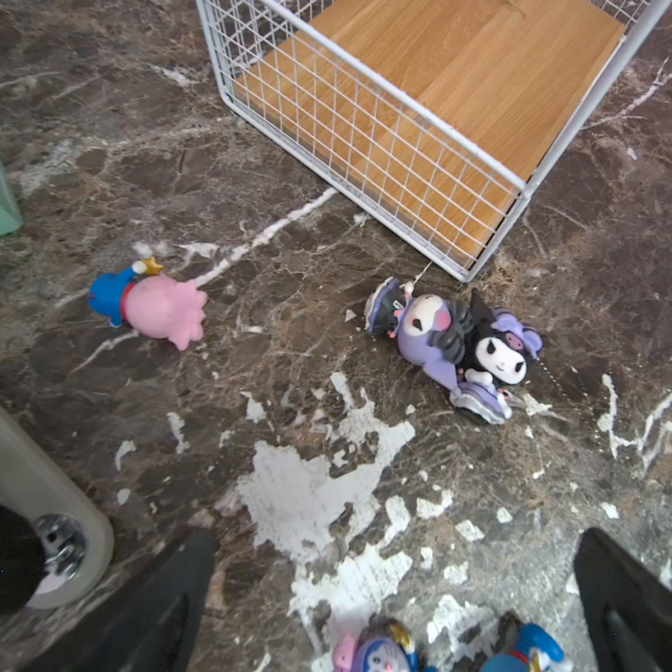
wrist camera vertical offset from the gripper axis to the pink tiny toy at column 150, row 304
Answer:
1.9 cm up relative to the gripper axis.
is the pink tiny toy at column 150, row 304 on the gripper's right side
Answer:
no
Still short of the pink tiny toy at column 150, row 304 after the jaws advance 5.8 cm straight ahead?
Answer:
yes
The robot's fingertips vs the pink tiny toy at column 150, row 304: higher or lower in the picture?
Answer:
The robot's fingertips are lower in the picture.
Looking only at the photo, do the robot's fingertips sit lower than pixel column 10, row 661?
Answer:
No.
